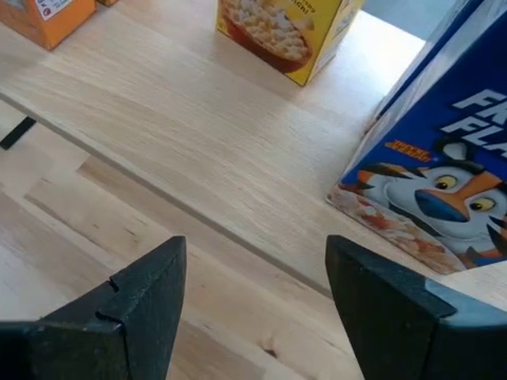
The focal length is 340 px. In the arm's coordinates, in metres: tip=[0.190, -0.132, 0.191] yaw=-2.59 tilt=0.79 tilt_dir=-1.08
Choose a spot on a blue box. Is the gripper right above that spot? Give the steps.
Blue box: pixel (455, 181)
Spot straight below the gripper: (224, 310)
Error right in the picture ≈ 0.072 m
Error up in the picture ≈ 0.026 m
Picture right, in the arm's axes = (cos(yaw), sin(yaw)) = (cos(-2.59), sin(-2.59)) = (-0.852, -0.524)
Picture up, in the arm's axes = (-sin(yaw), cos(yaw)) = (0.524, -0.852)
Move = error right × picture right + error up × picture up = 0.072 × (-0.852, -0.524) + 0.026 × (0.524, -0.852) = (-0.048, -0.060) m
New position = tip + move = (0.190, -0.132) + (-0.048, -0.060) = (0.142, -0.192) m
Length of the move = √((-0.048)² + (-0.060)²) = 0.077 m
Lined up (within 0.02 m)? 0.077 ≥ 0.02, so no
